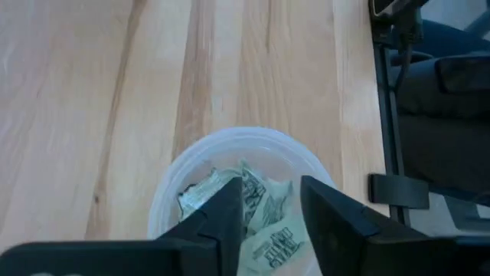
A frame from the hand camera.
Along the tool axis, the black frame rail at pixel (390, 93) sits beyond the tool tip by 14.6cm.
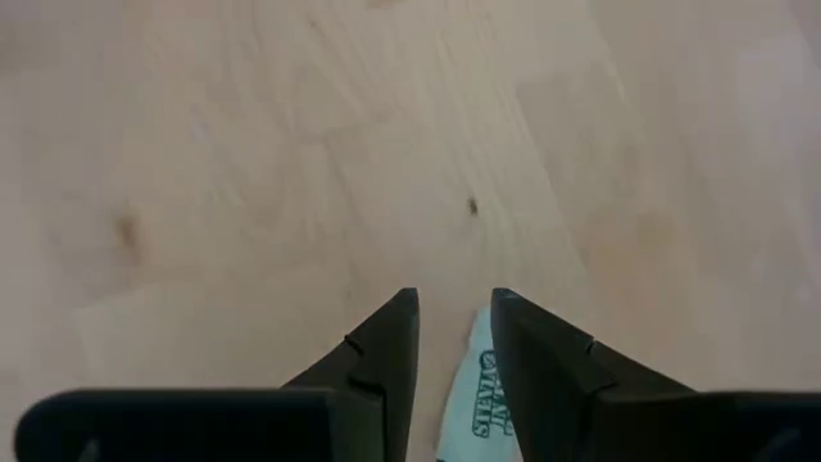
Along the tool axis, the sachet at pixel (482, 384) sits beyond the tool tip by 3.1cm.
